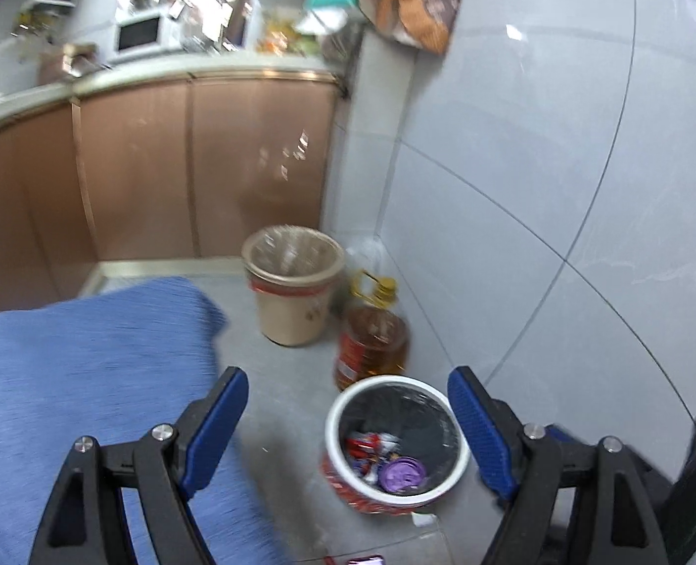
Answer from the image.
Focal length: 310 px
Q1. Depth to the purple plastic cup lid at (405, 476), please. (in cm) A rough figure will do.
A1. Approximately 51 centimeters.

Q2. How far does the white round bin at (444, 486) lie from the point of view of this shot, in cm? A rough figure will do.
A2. I'd estimate 38 centimeters.

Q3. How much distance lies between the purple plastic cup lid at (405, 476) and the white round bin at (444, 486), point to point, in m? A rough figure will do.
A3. Straight line: 0.15 meters.

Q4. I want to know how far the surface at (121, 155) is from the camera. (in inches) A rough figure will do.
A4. Looks like 29 inches.

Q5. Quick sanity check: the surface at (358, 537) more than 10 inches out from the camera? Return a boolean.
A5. True

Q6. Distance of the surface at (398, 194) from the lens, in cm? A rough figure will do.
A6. Approximately 78 centimeters.

